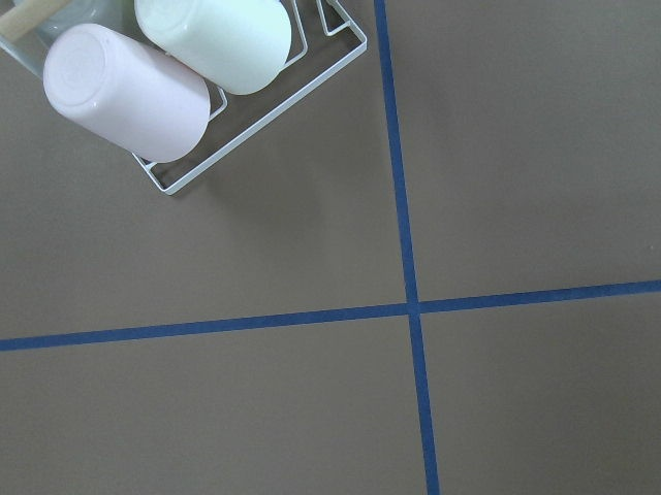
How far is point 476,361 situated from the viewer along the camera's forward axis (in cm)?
39.6

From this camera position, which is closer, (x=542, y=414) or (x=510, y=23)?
(x=542, y=414)

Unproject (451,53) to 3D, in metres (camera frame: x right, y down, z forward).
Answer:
(0.107, -0.175, 0.424)

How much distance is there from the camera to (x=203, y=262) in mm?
414

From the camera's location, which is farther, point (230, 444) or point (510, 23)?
point (510, 23)

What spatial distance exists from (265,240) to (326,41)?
0.186m

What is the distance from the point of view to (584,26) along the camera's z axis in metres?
0.422

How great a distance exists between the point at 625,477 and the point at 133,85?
1.501 feet

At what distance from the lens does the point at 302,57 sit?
427 millimetres

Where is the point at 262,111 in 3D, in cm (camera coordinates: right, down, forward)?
(-6.0, -12.2, 42.4)

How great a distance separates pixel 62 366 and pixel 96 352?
32mm

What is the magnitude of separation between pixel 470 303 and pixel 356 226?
0.377 feet

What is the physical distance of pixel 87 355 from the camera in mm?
409

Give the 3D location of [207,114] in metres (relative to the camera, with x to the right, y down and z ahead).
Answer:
(-0.085, -0.093, 0.328)

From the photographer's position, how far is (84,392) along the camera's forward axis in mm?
406

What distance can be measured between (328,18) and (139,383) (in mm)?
359

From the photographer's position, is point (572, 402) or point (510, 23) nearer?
point (572, 402)

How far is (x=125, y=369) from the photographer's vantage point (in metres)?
0.407

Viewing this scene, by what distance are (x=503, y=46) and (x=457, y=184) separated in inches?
5.15

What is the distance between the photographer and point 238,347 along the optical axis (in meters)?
0.405

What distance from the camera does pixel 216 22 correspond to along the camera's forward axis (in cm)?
28.2
